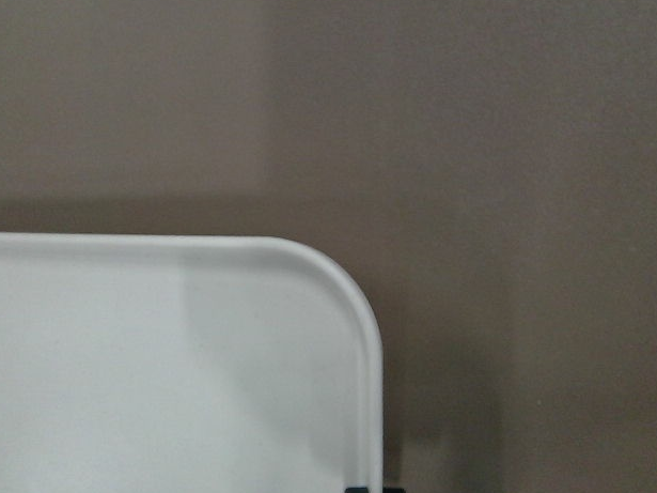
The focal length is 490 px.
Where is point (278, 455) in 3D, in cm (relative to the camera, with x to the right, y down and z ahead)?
(-1.5, 6.4, 15.1)

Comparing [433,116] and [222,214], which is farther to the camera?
[222,214]

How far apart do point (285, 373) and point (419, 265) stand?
53 mm

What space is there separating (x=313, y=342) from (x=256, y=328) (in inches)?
0.73

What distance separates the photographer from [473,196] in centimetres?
14.6

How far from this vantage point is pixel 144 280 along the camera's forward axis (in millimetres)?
160

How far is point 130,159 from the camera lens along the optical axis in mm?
188

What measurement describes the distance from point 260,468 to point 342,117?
4.44 inches

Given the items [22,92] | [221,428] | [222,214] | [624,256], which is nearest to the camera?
[624,256]

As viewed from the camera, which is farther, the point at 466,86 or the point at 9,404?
the point at 9,404

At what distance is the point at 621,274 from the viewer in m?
0.14

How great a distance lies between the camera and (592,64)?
13.2cm

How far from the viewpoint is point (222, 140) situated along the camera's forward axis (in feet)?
0.57

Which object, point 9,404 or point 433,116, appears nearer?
point 433,116

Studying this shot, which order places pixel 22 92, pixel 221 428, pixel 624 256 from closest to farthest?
pixel 624 256, pixel 221 428, pixel 22 92

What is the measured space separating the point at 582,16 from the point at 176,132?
0.13 metres

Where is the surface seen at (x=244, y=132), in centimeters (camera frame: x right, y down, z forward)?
(-2.9, -3.9, 17.0)

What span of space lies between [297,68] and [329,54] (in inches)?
0.46

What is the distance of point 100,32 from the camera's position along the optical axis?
186 millimetres

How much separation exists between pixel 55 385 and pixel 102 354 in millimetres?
22

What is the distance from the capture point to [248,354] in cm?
15.4

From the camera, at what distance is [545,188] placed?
0.14 m

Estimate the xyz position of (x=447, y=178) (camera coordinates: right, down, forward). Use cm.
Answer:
(3.6, -2.1, 14.8)
